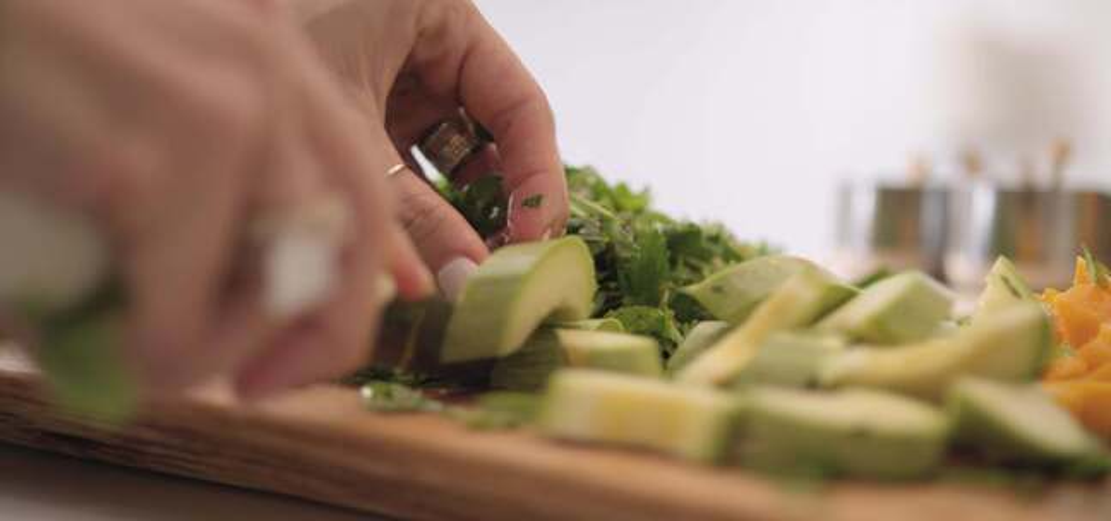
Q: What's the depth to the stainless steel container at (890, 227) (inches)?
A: 49.3 inches.
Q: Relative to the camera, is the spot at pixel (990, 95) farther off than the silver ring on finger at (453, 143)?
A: Yep.
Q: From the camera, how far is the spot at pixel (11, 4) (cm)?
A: 30.9 centimetres.
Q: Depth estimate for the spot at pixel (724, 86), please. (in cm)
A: 176.9 centimetres.
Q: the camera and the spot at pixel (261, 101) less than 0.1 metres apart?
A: Nope.
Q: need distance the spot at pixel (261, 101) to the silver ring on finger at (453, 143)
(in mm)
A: 251 millimetres.
